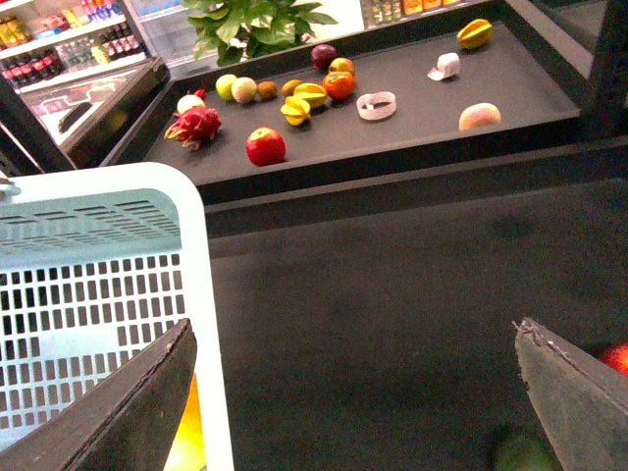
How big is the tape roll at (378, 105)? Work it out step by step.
True span ≈ 9.6 cm
Edge pixels: (358, 109), (396, 103)
Span in pixels = √((396 - 358)² + (109 - 103)²) = 38 px
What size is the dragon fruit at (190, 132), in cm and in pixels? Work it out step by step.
True span ≈ 12.4 cm
Edge pixels: (183, 147), (203, 107)
Span in pixels = √((203 - 183)² + (147 - 107)²) = 45 px
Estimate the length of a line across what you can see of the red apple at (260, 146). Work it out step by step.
True span ≈ 8.7 cm
Edge pixels: (247, 149), (284, 143)
Span in pixels = √((284 - 247)² + (149 - 143)²) = 37 px
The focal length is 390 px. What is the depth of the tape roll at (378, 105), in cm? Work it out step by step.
Distance = focal length × true span / span in pixels = 390 × 9.6 / 38 = 98.5 cm
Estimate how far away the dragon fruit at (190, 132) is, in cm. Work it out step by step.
Distance = focal length × true span / span in pixels = 390 × 12.4 / 45 = 107.5 cm
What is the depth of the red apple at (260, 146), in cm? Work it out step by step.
Distance = focal length × true span / span in pixels = 390 × 8.7 / 37 = 91.7 cm
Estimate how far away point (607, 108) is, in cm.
60.1
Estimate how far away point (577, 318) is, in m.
0.501
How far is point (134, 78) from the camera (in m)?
1.221
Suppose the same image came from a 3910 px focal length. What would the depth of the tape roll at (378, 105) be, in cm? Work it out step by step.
Distance = focal length × true span / span in pixels = 3910 × 9.6 / 38 = 987.8 cm
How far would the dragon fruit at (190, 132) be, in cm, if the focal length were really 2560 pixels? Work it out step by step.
Distance = focal length × true span / span in pixels = 2560 × 12.4 / 45 = 705.4 cm
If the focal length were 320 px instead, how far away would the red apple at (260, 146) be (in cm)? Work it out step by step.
Distance = focal length × true span / span in pixels = 320 × 8.7 / 37 = 75.2 cm
